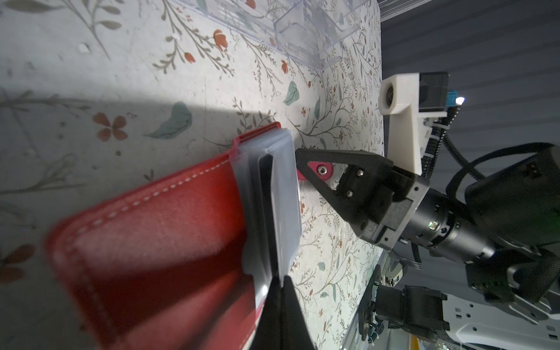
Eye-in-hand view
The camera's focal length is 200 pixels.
Prompt: Say the depth of pixel (x=261, y=72). Tell me briefly.
Response: The camera is 16.7 cm from pixel (x=261, y=72).

Prompt: Which is closer to the camera if you compare pixel (x=254, y=299) and pixel (x=290, y=67)? Tell me briefly.
Response: Pretty sure it's pixel (x=254, y=299).

Prompt: For this image, determine the depth of pixel (x=466, y=124). Tell me briefly.
Response: Approximately 57.2 cm.

Prompt: Let me know the depth of pixel (x=249, y=21). Tell me briefly.
Response: 15.5 cm, roughly.

